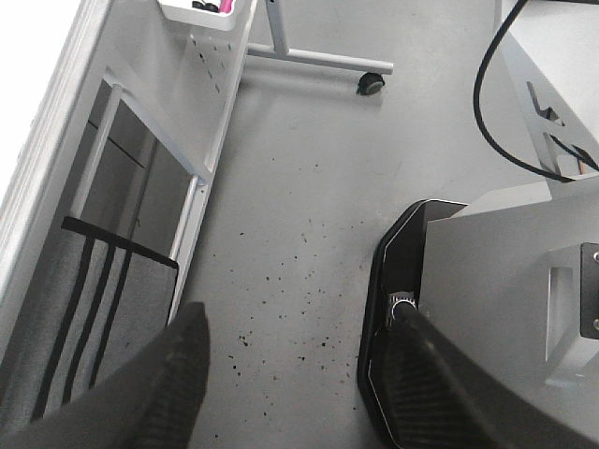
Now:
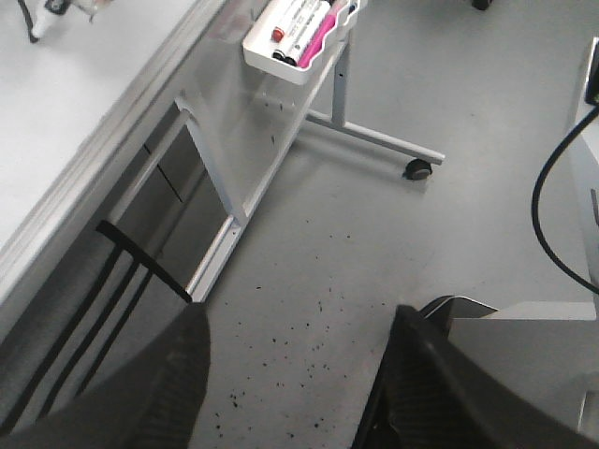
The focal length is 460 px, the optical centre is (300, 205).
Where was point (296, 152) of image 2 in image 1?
[246, 90]
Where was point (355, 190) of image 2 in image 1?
[313, 118]
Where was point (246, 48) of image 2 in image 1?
[162, 3]
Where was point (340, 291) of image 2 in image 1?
[319, 219]
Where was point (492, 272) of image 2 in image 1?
[458, 168]
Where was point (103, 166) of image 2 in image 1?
[48, 169]
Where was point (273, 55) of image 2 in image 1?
[193, 5]
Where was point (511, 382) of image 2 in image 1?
[486, 269]
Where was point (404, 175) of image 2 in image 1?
[358, 92]
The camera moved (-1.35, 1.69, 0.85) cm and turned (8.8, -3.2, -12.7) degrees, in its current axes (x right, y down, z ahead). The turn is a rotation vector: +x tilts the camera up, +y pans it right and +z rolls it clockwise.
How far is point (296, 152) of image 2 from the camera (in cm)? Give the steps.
In image 1: (246, 90)
Lens distortion: small
With the camera's turn undone = (246, 90) rotated by (-8.8, 3.2, 12.7) degrees = (291, 157)
Disparity in x = 291 − 296 = -5 px, too small to triangulate
Depth ≈ 126.7 cm
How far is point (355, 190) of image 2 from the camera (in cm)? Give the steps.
In image 1: (313, 118)
Lens distortion: small
With the camera's turn undone = (313, 118) rotated by (-8.8, 3.2, 12.7) degrees = (349, 197)
Disparity in y = 197 − 190 = 7 px, too small to triangulate
Depth ≈ 121.0 cm
